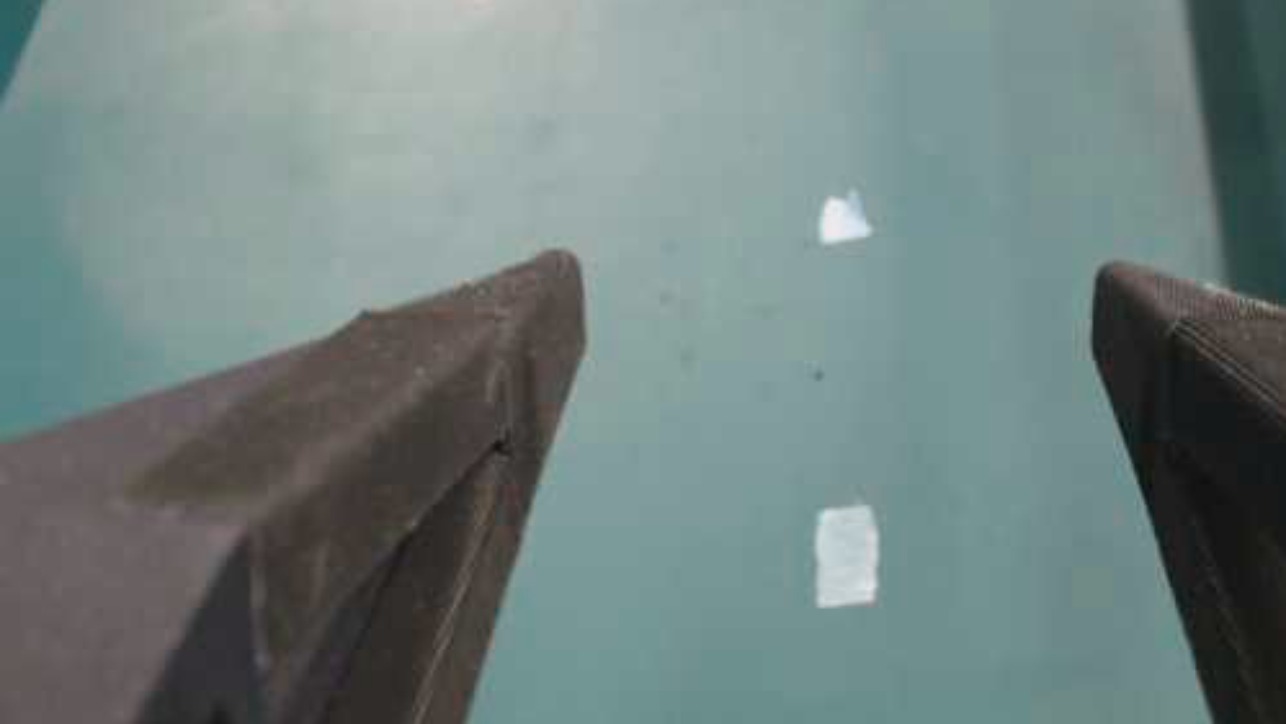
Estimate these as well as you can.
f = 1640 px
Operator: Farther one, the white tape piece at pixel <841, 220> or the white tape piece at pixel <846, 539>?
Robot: The white tape piece at pixel <841, 220>
